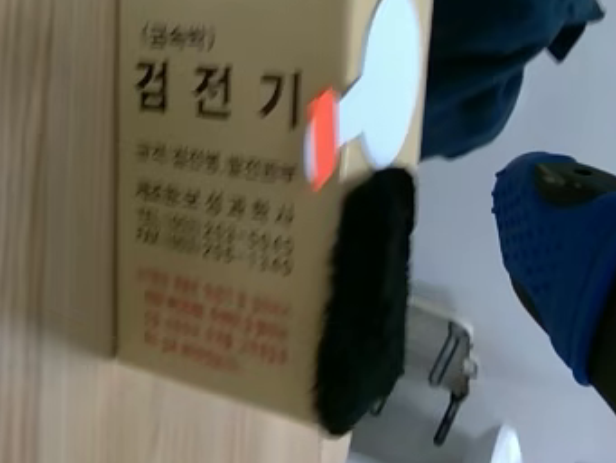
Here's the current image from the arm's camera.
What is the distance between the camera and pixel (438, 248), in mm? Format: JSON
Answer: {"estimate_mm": 1956}
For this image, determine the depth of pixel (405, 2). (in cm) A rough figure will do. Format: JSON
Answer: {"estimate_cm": 28}
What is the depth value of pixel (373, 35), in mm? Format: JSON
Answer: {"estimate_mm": 251}
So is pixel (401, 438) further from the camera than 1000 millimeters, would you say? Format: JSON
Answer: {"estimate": true}
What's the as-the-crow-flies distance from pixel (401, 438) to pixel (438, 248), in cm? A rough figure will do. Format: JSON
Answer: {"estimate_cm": 91}
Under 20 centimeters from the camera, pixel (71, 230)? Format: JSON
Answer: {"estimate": false}
